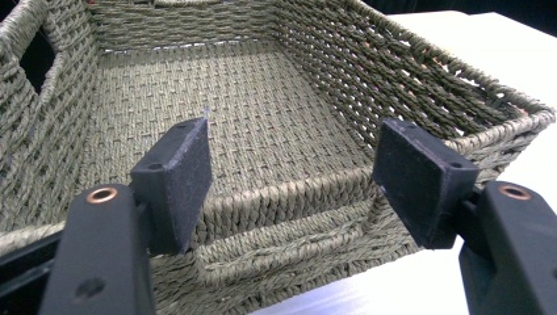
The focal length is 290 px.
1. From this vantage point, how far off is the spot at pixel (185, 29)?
roughly 0.395 m
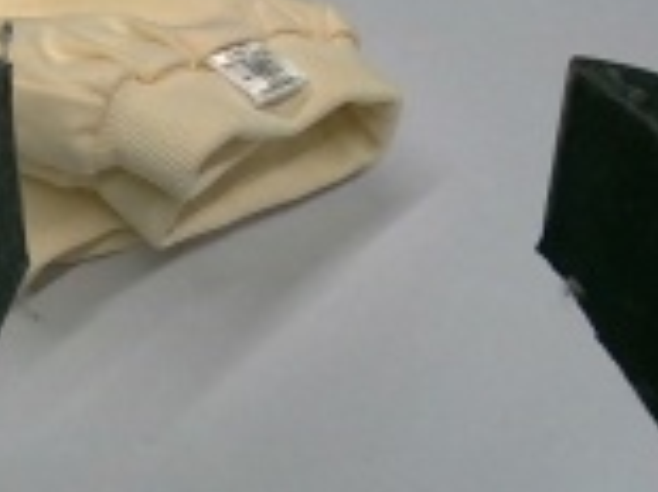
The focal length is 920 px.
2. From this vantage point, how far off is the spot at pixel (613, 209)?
roughly 0.097 m
